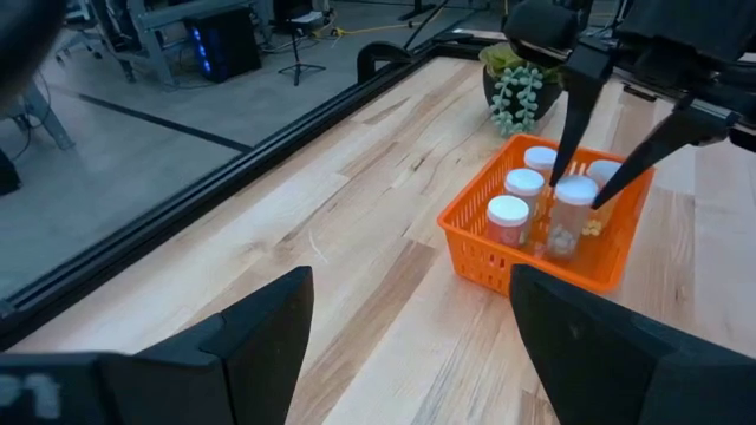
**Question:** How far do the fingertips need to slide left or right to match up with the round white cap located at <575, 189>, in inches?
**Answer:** right 4.9

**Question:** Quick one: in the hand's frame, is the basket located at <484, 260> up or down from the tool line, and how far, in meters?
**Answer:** down 0.059

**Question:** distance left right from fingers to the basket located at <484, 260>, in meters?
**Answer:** right 0.059

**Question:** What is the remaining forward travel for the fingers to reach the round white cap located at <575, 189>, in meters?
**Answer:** 0.156

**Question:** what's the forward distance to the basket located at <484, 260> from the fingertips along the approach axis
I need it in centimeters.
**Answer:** 13.4

